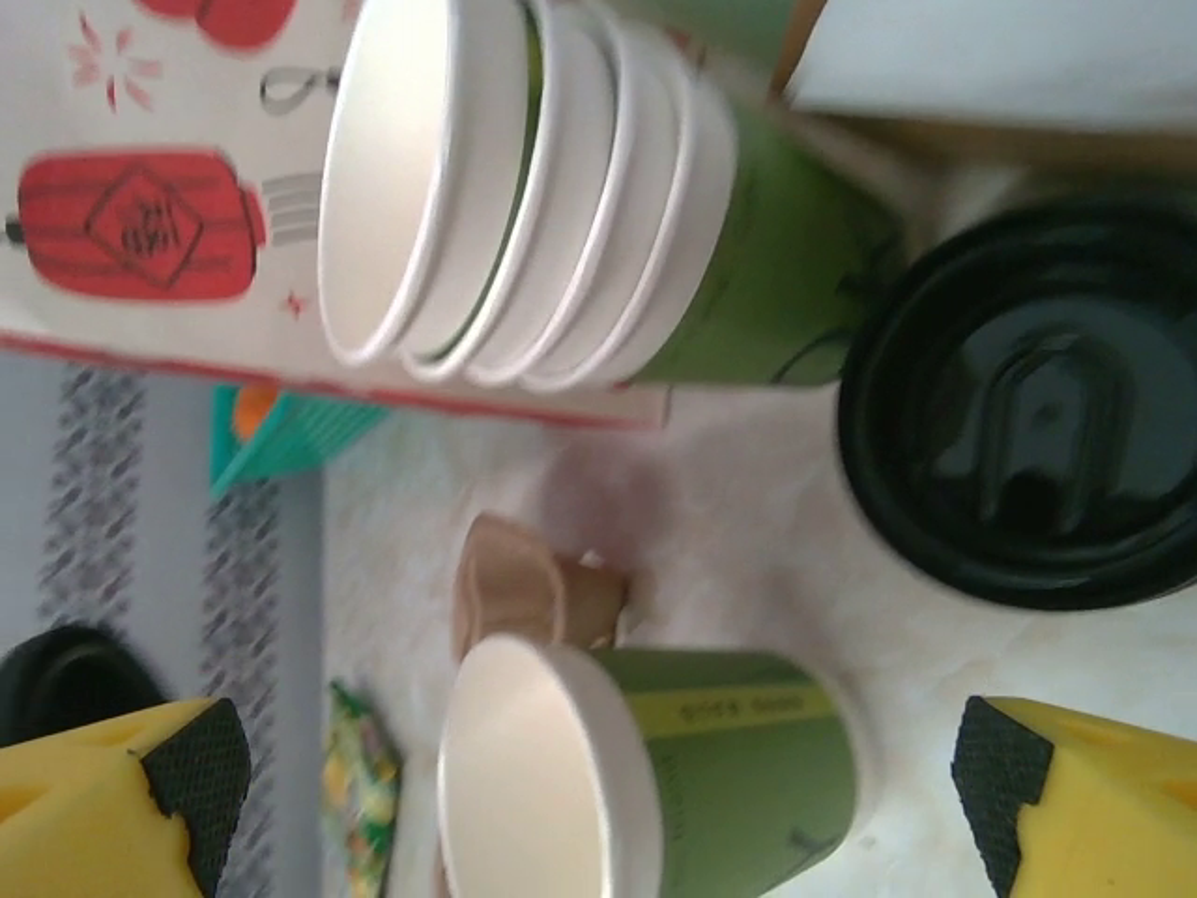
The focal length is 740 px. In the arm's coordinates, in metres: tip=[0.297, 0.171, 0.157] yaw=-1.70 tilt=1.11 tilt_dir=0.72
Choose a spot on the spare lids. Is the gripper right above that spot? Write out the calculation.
Spare lids: at (1020, 421)
Spot straight below the gripper: (1107, 665)
Offset right in the image ≈ -0.001 m
Offset up in the image ≈ 0.056 m
Image right, in the arm's axes = (cos(yaw), sin(yaw)) = (cos(-1.70), sin(-1.70)) = (-0.129, -0.992)
Image up, in the arm's axes = (-sin(yaw), cos(yaw)) = (0.992, -0.129)
Move = offset right * image right + offset up * image up = -0.001 * (-0.129, -0.992) + 0.056 * (0.992, -0.129) = (0.056, -0.006) m
Target = tip + move = (0.297, 0.171) + (0.056, -0.006) = (0.353, 0.165) m
Distance to move = sqrt(0.056^2 + (-0.006)^2) = 0.056 m
Lined up (within 0.02 m)? 0.056 >= 0.02, so no
